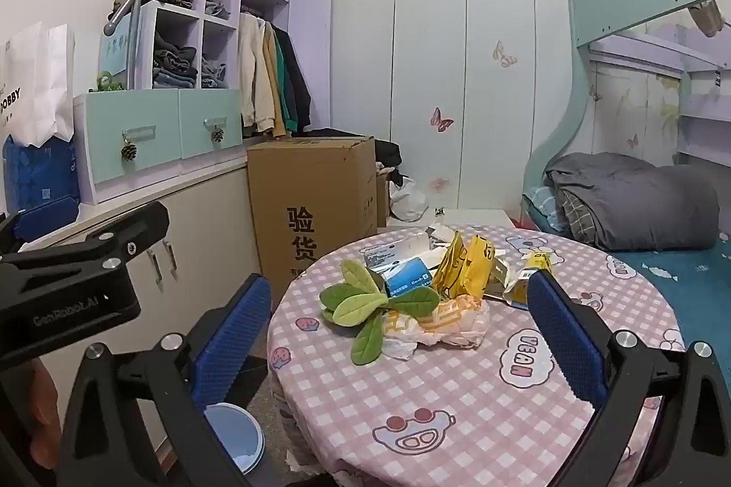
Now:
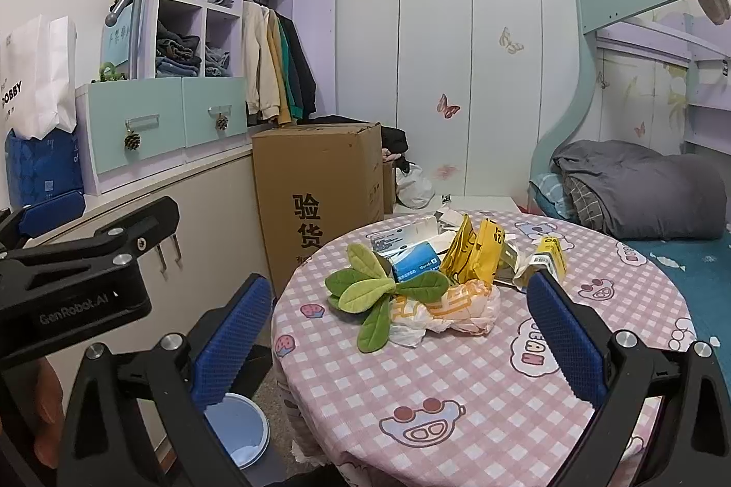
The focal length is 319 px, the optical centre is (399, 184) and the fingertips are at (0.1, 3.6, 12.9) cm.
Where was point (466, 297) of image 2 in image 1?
[456, 312]
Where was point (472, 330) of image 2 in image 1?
[462, 343]
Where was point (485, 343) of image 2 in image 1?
[474, 355]
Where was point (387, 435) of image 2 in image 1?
[380, 444]
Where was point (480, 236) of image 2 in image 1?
[471, 252]
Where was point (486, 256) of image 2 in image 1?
[475, 271]
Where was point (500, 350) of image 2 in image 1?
[490, 363]
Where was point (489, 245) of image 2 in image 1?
[479, 261]
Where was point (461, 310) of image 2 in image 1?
[451, 324]
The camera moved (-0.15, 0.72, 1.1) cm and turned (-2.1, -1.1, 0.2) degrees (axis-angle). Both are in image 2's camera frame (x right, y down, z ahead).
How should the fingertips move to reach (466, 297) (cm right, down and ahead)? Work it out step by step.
In image 1: (456, 312)
Lens distortion: small
Without the rotation = (456, 312) rotated by (2.1, 1.1, -0.2) degrees = (462, 299)
Shift in x = 462 - 466 = -4 px, too small to triangulate
Depth by eye ~ 29.5 cm
Right of the camera ~ 6.6 cm
Down from the camera ~ 11.2 cm
Offset = (right, down, depth) - fingertips = (6.6, 11.2, 29.5) - (0.1, 3.6, 12.9) = (6.5, 7.6, 16.6) cm
Between the fingers? no
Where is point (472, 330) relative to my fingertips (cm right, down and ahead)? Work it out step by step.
In image 1: (462, 343)
Lens distortion: too large to triangulate
Depth by eye ~ 29.3 cm
Right of the camera ~ 7.4 cm
Down from the camera ~ 14.9 cm
Offset = (right, down, depth) - fingertips = (7.4, 14.9, 29.3) - (0.1, 3.6, 12.9) = (7.3, 11.3, 16.4) cm
Between the fingers? no
